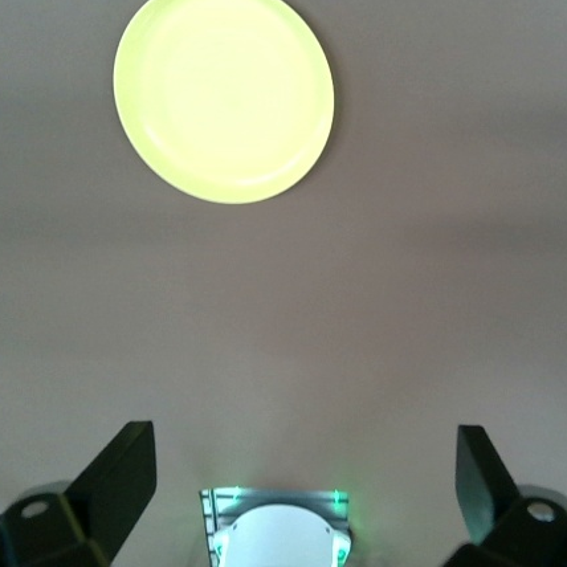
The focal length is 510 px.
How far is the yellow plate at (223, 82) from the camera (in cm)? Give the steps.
Actual size ≈ 18.4 cm
Opposite edges: (114, 90), (333, 90)
Size in the image = 333 − 114 = 219 px
Distance from the camera = focal length × actual size / size in the image = 510 × 18.4 / 219 = 42.8 cm
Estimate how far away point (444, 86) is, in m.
0.442
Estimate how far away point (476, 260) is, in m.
0.516
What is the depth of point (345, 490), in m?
0.669
